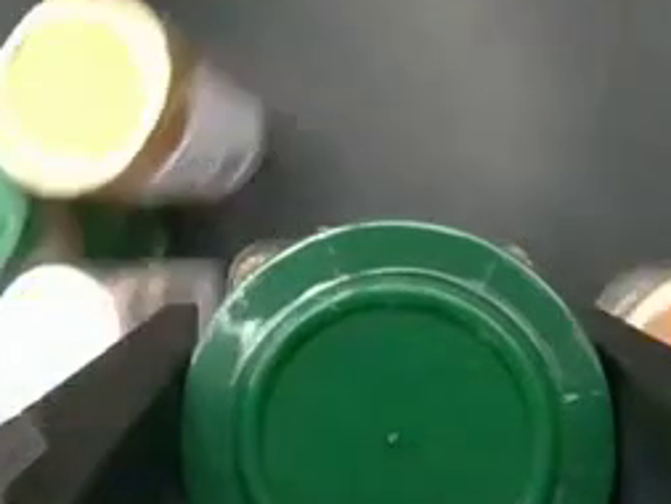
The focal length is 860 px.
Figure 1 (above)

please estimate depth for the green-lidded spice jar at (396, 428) ~8.4 cm
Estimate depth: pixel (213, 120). ~29.0 cm
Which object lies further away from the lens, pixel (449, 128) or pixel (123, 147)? pixel (449, 128)
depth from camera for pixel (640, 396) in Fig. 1 ~8.5 cm
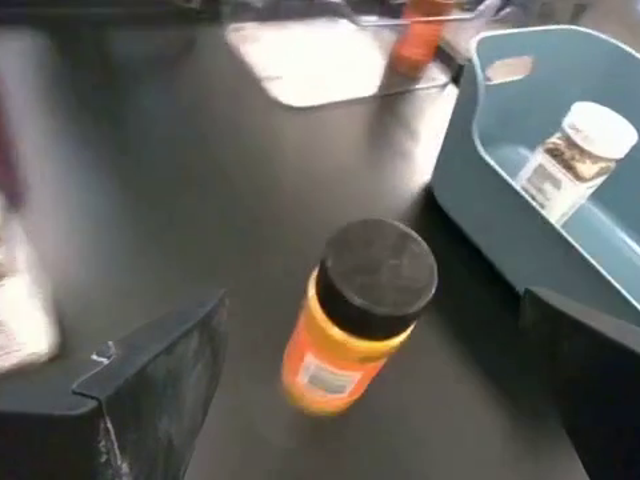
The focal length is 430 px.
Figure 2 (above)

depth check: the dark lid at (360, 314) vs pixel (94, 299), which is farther pixel (94, 299)
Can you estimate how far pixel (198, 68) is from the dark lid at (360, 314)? ~33.8 cm
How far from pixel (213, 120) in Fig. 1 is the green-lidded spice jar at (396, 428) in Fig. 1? ~22.1 cm
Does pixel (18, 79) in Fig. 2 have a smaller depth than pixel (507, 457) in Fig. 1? no
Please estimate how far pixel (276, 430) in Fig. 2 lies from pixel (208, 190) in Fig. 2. ~17.1 cm
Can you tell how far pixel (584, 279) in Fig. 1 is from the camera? ~33.3 cm
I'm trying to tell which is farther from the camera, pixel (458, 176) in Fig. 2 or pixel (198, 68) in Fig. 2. pixel (198, 68) in Fig. 2
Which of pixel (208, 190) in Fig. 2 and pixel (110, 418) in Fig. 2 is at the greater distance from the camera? pixel (208, 190) in Fig. 2
